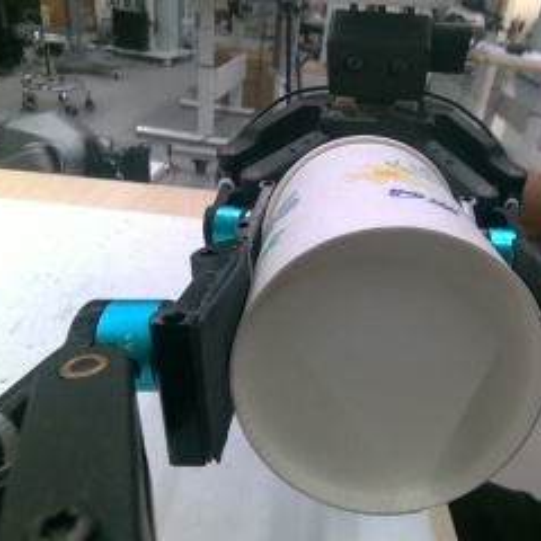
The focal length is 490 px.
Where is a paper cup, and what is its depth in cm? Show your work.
Pixel: (391, 366)
Edge pixels: (244, 431), (491, 246)
Size in pixels = √((491 - 244)² + (431 - 246)²) = 309 px
Actual size ≈ 5.0 cm
Distance from the camera = focal length · actual size / size in pixels = 490 · 5.0 / 309 = 7.9 cm
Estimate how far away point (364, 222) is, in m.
0.078
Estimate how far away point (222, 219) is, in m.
0.168
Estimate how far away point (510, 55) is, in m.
2.745
